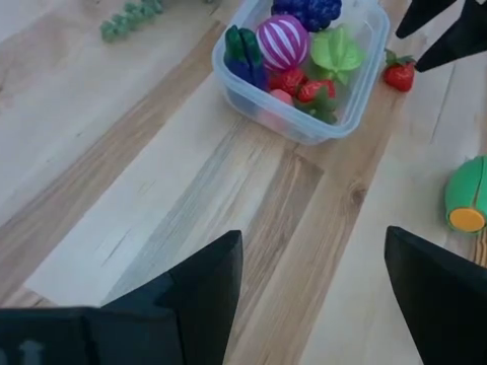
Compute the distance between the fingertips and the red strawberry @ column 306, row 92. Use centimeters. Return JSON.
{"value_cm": 17.9}
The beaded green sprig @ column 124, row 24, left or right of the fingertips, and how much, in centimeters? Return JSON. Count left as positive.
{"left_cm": 14.5}
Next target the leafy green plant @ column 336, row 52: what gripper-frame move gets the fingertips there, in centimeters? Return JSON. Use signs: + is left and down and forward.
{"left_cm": -3.6, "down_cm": -6.7, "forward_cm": 21.4}
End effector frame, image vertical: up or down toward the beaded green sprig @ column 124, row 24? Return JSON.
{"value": "up"}
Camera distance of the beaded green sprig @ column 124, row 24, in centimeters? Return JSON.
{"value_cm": 27.6}
